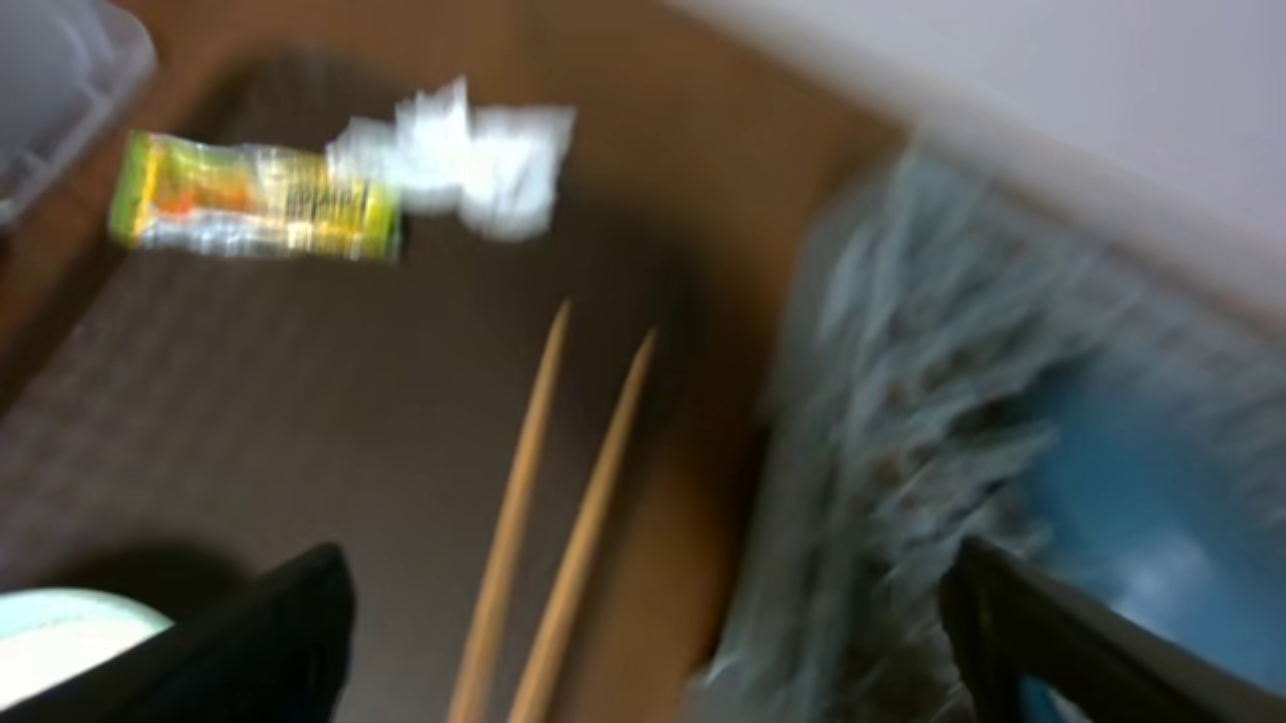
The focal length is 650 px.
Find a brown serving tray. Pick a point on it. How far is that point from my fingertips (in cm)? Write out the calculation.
Where the fingertips would meet: pixel (635, 597), depth ≈ 9.5 cm
Brown serving tray: pixel (262, 408), depth ≈ 31.8 cm
Forward = object depth − fingertip depth = 31.8 − 9.5 = 22.3 cm
Right of the fingertips ≈ -18.3 cm
Down from the fingertips ≈ -1.0 cm
Total distance = √(forward² + right² + down²) = √(22.3² + (-18.3)² + (-1.0)²) = 28.9 cm
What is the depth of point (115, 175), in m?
0.328
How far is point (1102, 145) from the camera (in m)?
0.521
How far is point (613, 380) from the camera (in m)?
0.378
